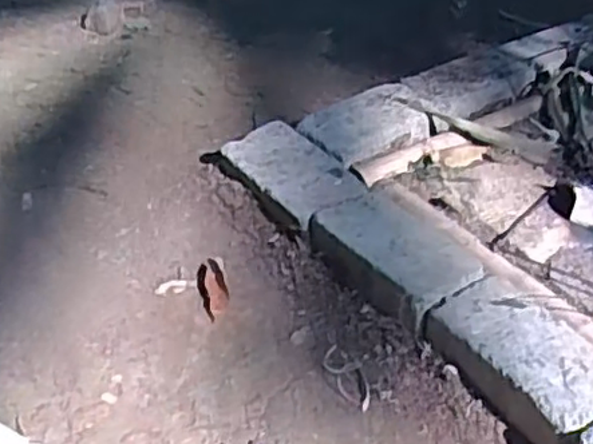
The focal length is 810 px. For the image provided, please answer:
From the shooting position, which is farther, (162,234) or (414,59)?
(414,59)

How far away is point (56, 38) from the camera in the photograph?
1.628 metres

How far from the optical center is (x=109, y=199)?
1140mm

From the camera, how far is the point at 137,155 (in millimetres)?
1226

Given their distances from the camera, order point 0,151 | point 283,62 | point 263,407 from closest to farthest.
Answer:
1. point 263,407
2. point 0,151
3. point 283,62

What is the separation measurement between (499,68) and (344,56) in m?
0.367

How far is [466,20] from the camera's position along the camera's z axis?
1.605 metres

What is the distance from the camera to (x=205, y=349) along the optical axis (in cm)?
93.3

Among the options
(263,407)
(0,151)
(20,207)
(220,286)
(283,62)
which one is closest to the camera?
(263,407)

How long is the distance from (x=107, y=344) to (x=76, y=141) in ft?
1.470

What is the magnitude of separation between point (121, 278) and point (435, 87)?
0.572 meters

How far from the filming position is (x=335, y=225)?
0.993 metres

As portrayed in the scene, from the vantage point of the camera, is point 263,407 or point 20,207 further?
point 20,207

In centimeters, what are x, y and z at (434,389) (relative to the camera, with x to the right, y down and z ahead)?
(14.7, 17.9, 86.1)

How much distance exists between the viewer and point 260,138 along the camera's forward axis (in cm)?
115.8

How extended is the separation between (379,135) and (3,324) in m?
0.558

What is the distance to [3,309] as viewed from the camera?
98.4 centimetres

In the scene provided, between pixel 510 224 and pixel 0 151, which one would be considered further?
pixel 0 151

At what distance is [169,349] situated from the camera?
0.933 m

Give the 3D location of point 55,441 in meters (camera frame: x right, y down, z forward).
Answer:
(-0.243, 0.222, 0.831)

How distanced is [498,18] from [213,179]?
2.633 feet

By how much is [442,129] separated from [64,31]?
0.852 m

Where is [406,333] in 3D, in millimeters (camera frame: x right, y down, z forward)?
(122, 125, 900)
